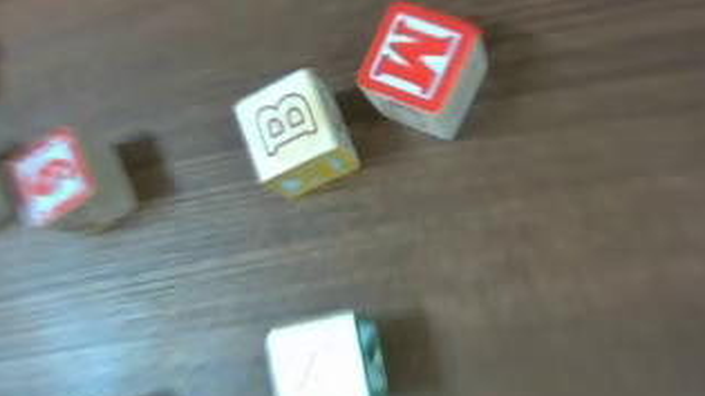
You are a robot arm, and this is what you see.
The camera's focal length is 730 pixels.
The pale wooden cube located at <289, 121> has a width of 3.3 centimetres.
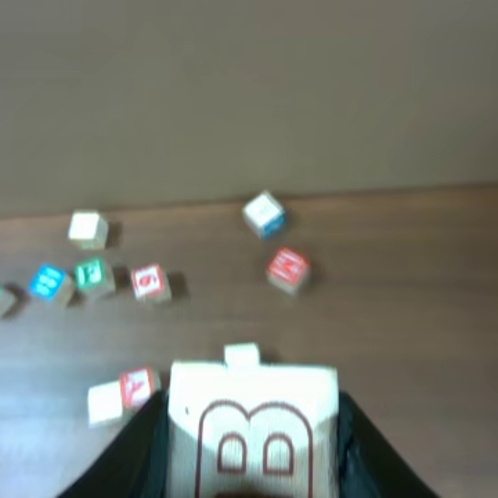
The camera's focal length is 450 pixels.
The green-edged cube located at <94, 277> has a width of 3.4 centimetres.
